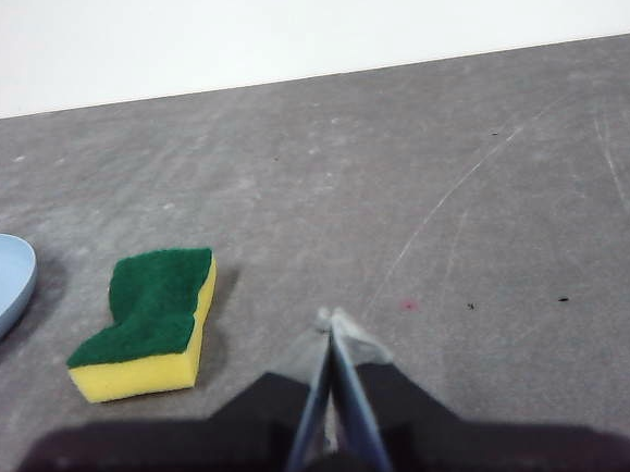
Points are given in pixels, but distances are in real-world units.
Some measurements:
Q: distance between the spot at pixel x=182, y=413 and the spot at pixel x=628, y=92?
~525 mm

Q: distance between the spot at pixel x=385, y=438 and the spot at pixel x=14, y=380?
~320 mm

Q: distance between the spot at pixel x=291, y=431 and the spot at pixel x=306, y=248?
~305 mm

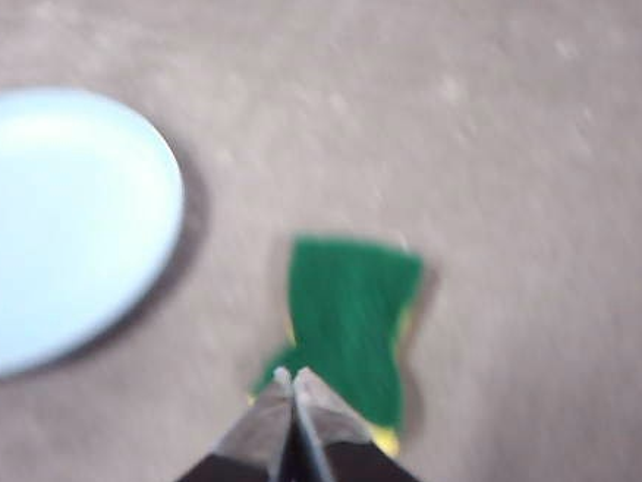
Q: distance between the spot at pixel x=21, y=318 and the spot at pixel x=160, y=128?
~155 mm

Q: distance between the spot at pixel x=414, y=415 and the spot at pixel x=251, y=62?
~275 mm

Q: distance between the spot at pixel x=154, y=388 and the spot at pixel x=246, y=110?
~200 mm

